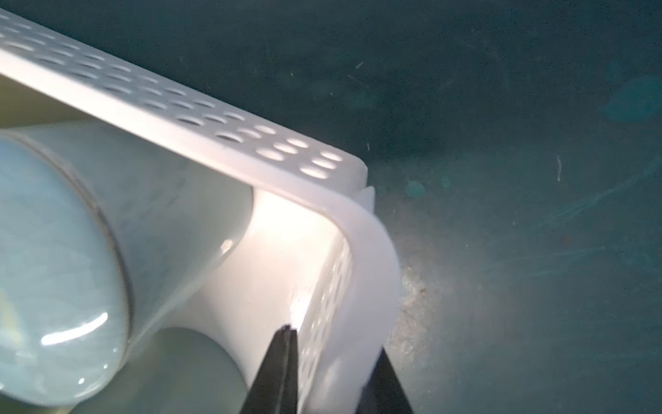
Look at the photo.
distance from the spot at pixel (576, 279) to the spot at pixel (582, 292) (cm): 0.6
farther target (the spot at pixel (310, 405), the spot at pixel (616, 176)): spot at pixel (616, 176)
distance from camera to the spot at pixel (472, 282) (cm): 15.0
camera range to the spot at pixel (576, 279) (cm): 14.3
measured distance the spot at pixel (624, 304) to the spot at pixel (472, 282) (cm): 5.8
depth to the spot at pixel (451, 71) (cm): 12.6
